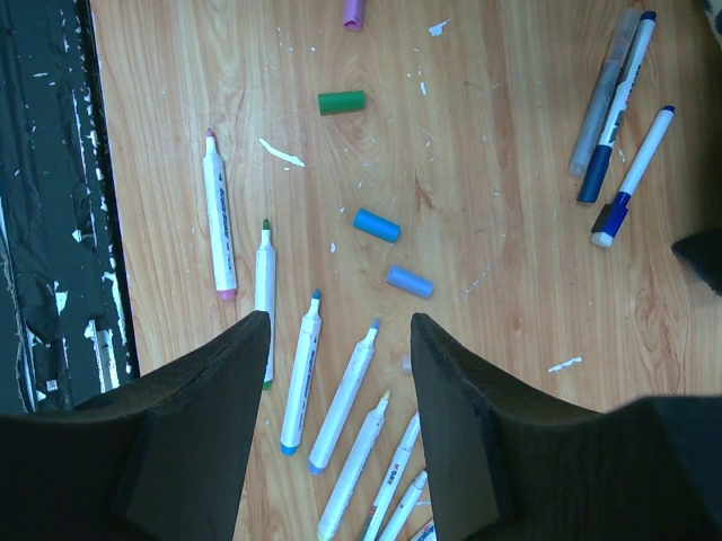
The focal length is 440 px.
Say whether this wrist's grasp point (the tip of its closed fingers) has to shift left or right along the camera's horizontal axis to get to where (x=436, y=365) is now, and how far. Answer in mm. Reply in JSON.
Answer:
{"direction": "right", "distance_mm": 25}

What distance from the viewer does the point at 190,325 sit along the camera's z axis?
0.292 m

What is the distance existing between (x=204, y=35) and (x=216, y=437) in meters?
0.279

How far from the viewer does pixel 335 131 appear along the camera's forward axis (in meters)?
0.296

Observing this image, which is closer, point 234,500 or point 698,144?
point 234,500

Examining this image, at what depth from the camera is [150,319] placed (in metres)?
0.289

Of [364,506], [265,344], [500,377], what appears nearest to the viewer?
[500,377]

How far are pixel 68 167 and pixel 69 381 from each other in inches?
5.52

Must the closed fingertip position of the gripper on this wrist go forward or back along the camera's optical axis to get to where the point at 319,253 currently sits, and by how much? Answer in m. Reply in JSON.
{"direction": "forward", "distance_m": 0.149}

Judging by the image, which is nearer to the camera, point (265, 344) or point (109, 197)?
point (265, 344)

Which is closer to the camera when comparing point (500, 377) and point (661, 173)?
point (500, 377)

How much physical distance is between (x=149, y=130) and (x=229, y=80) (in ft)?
0.203

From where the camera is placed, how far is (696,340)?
0.324 meters

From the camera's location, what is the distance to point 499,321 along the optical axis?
31.0cm

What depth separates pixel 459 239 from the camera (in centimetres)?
30.6

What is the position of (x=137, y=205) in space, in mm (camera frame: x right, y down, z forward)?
(-145, -41, 286)

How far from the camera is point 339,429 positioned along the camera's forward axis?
0.295 meters

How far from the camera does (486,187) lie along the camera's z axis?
0.306 metres

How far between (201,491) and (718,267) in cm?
34.4

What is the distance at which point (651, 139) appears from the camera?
307 mm

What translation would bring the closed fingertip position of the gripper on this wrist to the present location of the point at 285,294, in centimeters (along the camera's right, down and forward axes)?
(-4.2, -0.1, 14.8)

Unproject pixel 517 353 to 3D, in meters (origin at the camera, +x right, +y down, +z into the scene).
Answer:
(0.114, 0.061, 0.312)

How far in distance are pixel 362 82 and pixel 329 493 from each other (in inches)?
11.15

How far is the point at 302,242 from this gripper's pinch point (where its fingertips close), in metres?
0.155

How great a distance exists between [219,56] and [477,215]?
0.670ft

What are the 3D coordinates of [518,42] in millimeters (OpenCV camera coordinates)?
(113, -158, 305)

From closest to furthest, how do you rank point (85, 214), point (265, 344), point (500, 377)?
point (500, 377)
point (265, 344)
point (85, 214)
